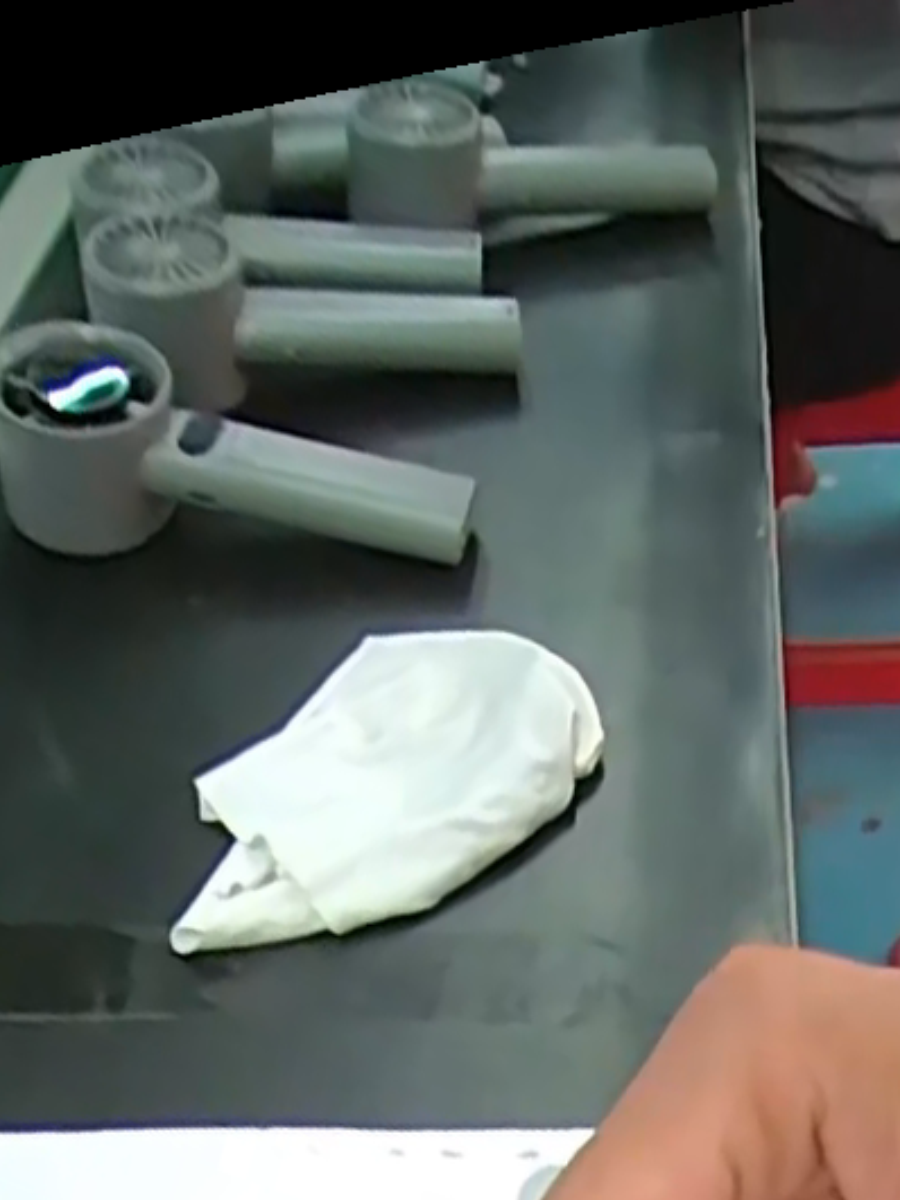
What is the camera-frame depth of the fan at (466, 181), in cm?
65.8
